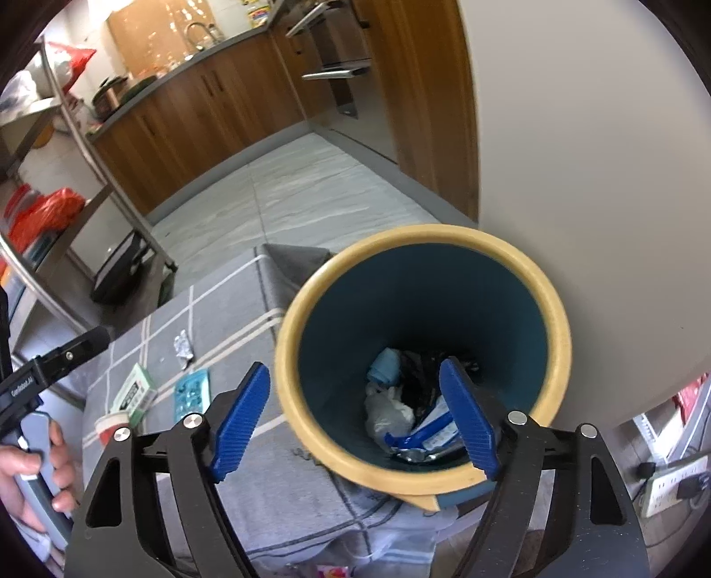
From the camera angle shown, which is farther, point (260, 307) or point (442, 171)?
point (442, 171)

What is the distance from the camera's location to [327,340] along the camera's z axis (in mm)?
302

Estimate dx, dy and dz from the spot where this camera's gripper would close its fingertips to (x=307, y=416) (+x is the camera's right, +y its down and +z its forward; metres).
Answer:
(-0.040, 0.060, 0.071)

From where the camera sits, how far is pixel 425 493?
0.140 m

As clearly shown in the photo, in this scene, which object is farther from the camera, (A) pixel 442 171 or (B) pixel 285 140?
(B) pixel 285 140

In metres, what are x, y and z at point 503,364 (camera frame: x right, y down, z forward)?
(0.187, 0.089, 0.304)

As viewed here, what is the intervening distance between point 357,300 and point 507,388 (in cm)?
22.0

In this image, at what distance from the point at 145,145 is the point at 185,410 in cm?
163.0

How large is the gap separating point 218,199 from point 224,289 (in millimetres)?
1101

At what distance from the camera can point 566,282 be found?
0.688 ft

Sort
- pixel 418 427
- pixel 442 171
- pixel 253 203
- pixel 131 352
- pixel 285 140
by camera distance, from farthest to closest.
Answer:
pixel 285 140 > pixel 253 203 > pixel 442 171 > pixel 131 352 > pixel 418 427

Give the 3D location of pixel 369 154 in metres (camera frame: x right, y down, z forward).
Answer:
(0.044, -0.485, 0.859)

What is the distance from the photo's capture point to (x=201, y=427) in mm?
65

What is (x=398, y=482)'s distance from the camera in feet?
0.489

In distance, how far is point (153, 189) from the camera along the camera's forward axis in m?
1.249

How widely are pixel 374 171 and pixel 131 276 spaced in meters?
0.955

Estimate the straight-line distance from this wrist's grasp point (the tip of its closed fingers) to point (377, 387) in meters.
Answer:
0.297

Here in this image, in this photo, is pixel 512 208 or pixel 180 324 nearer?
pixel 512 208

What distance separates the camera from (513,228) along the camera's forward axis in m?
0.257

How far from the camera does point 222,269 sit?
1.341 feet

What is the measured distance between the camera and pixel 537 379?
0.193 metres

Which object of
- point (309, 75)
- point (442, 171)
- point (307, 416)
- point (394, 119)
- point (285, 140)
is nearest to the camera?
point (307, 416)

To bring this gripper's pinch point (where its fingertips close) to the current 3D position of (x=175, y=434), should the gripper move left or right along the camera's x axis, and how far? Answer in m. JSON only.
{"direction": "left", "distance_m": 0.054}

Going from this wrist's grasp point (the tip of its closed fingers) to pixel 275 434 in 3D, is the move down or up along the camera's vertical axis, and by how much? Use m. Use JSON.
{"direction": "down", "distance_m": 0.095}

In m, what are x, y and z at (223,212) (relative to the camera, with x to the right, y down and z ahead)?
(-0.603, -0.373, 1.100)

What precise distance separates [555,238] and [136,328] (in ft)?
2.127

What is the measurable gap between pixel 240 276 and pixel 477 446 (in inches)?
15.04
